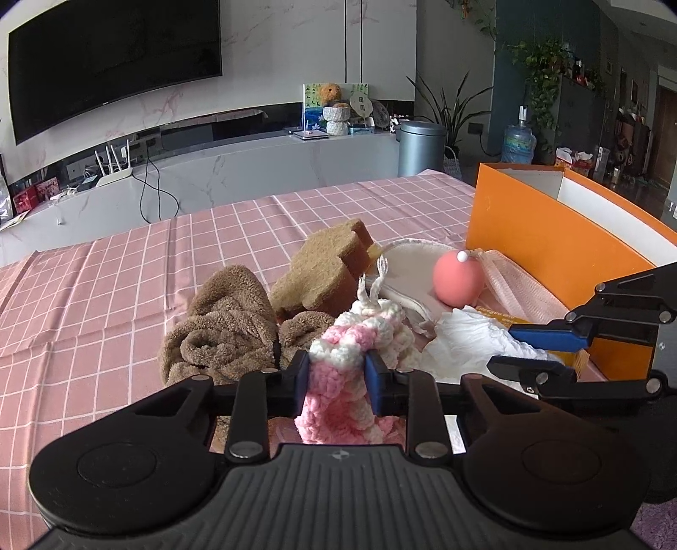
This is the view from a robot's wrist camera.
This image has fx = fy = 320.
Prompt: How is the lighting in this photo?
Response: Soft, even indoor light

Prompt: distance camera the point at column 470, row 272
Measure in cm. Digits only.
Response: 26.7

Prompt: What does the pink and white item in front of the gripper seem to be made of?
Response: It seems to be made of thick, soft yarn or rope.

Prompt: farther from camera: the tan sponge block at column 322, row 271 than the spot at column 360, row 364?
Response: yes

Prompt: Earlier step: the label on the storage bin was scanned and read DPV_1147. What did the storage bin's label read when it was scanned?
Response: The storage bin's label read DPV_1147.

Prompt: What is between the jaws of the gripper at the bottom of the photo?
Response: A pink and white knotted yarn item

